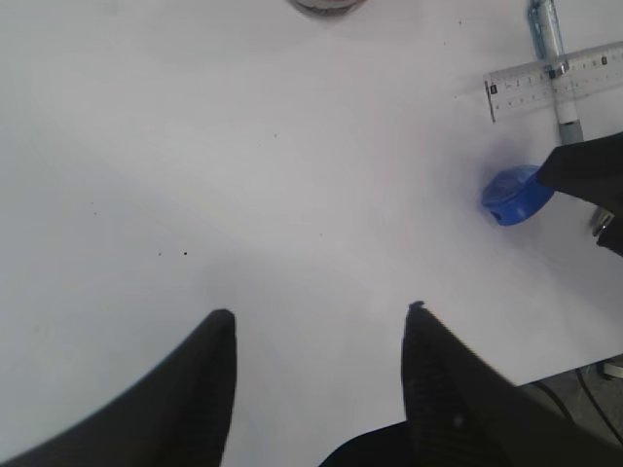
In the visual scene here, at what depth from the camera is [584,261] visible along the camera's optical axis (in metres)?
0.339

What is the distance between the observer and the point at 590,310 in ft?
1.129

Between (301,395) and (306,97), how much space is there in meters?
0.176

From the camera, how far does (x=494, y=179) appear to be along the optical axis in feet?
1.024

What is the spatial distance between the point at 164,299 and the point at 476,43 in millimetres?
242

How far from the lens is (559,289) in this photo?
335 mm

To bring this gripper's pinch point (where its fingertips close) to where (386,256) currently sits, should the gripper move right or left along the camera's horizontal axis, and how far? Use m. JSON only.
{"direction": "right", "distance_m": 0.044}

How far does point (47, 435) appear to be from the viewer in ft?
0.818

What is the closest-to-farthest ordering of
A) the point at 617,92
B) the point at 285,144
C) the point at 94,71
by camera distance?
the point at 94,71 → the point at 285,144 → the point at 617,92

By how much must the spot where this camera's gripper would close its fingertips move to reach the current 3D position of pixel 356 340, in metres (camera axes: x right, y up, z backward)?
(0.025, -0.044, -0.175)

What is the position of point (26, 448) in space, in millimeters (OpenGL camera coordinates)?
(-146, -118, -247)

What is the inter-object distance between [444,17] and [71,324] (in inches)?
10.79

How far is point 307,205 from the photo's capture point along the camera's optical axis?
0.279 metres

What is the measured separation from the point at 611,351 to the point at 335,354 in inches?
8.45

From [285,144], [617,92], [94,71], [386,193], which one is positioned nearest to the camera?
[94,71]

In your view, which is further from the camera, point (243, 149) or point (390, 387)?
point (390, 387)

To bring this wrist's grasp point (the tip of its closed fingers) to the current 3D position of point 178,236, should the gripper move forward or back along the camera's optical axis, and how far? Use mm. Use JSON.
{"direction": "forward", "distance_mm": 139}

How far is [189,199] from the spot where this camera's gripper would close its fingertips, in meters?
0.161

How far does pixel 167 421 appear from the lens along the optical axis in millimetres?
72

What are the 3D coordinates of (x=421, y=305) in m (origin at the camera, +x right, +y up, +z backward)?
(0.070, -0.056, -0.306)

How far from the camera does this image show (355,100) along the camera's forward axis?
0.282 metres

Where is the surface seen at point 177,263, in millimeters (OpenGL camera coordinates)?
(-73, -25, -261)

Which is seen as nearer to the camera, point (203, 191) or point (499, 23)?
point (203, 191)

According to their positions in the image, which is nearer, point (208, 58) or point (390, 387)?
point (208, 58)

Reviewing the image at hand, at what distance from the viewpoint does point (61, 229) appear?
243mm

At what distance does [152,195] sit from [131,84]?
0.188 ft

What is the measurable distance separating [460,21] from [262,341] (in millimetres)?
228
